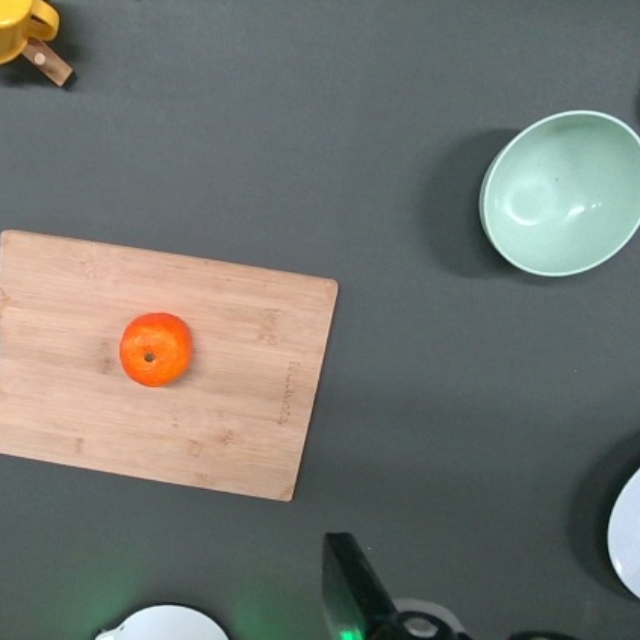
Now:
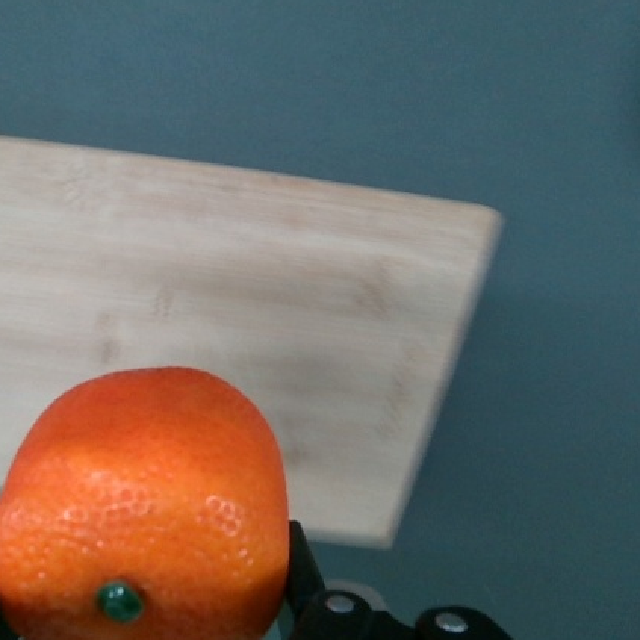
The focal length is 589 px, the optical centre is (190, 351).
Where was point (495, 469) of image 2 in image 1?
[361, 453]
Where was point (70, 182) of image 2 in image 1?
[88, 262]
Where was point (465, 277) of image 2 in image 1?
[323, 322]
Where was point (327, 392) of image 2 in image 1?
[244, 395]
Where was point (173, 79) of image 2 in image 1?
[149, 207]
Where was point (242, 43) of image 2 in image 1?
[188, 188]
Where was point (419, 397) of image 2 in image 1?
[302, 399]
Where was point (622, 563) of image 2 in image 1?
[457, 526]
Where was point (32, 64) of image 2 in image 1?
[70, 197]
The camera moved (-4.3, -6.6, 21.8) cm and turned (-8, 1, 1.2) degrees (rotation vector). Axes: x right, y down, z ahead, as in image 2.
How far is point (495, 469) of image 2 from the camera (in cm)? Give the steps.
In image 1: (361, 453)
Lens distortion: small
Without the rotation = (361, 453) rotated by (8, -1, -1.2) degrees = (349, 366)
Disparity in x = 349 - 495 = -146 px
Pixels from centre = 349 - 190 = 159 px
Depth = (focal length · move right - pixels from centre · move ahead) / disparity = (589 · (-4.3) - 159 · 21.8) / (-146) = (-2532.7 - 3466.2) / (-146) = -5998.9 / (-146) = 41.1 cm
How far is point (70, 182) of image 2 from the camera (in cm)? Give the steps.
In image 1: (88, 262)
Lens distortion: small
Without the rotation = (88, 262) rotated by (8, -1, -1.2) degrees = (71, 177)
Disparity in y = 177 - 182 = -5 px, too small to triangulate
Depth by eye ≈ 32.7 cm
